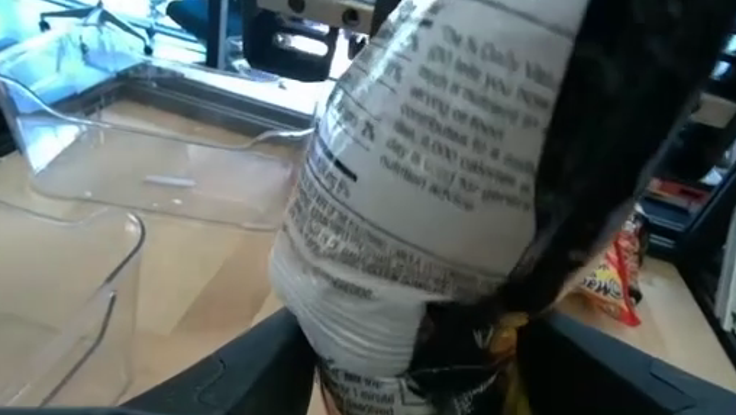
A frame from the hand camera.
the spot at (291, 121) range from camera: 0.605 m.
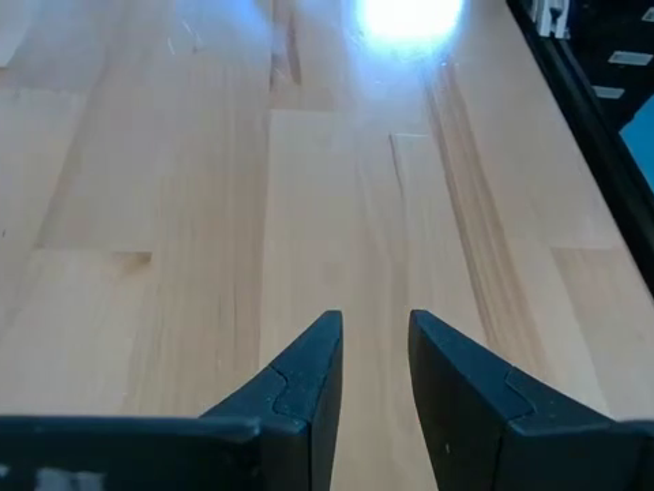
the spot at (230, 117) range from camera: 0.241 m.
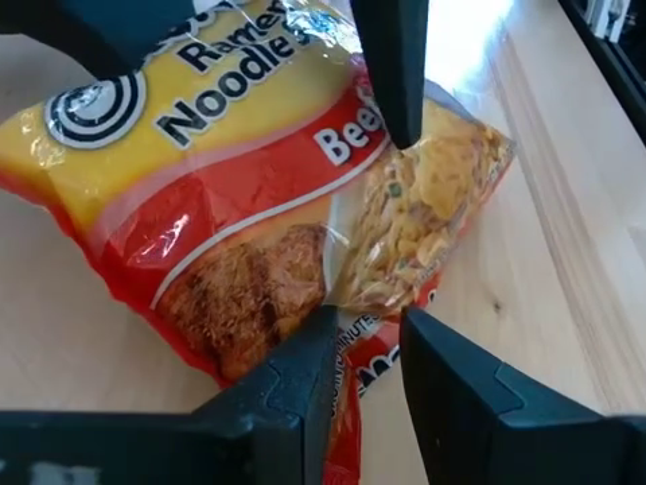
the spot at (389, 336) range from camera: 0.117 m.
